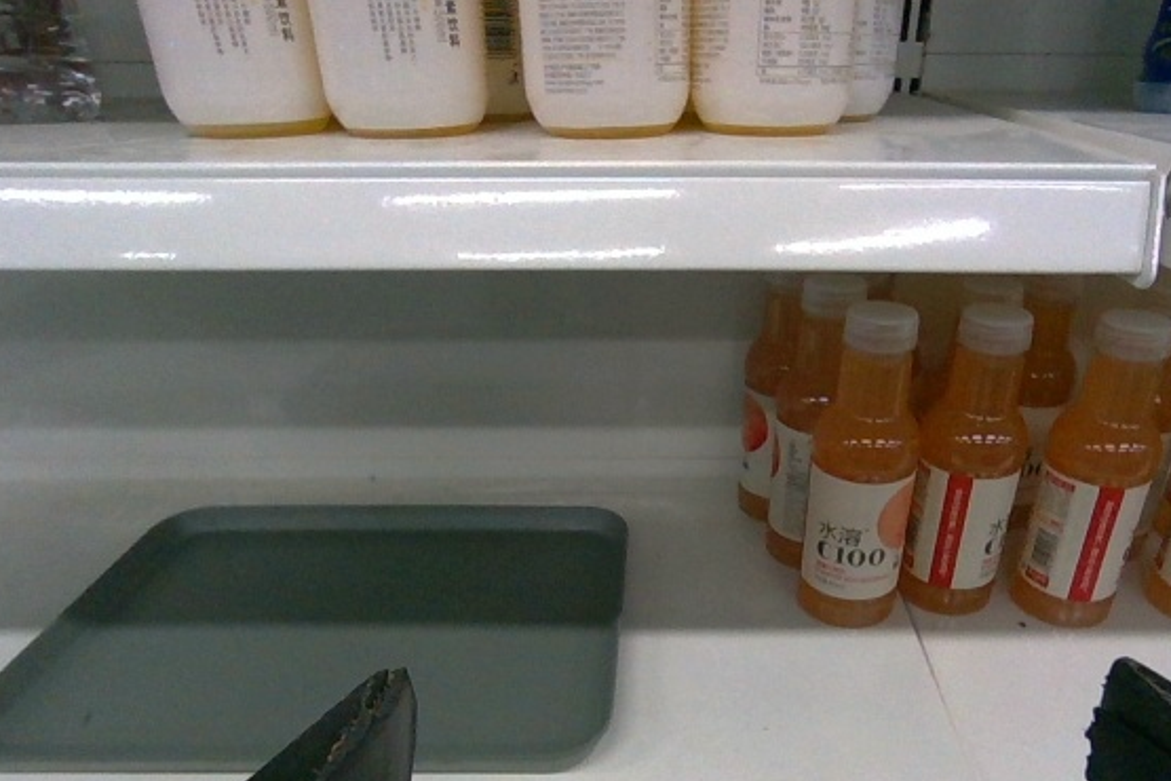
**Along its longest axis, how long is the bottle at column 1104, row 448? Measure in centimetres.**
The object referred to as the bottle at column 1104, row 448 is roughly 19.5 centimetres long.

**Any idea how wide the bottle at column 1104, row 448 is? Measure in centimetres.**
The width of the bottle at column 1104, row 448 is 5.9 centimetres.

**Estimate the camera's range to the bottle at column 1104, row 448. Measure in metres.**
Seen from the camera, the bottle at column 1104, row 448 lies at a depth of 0.483 metres.

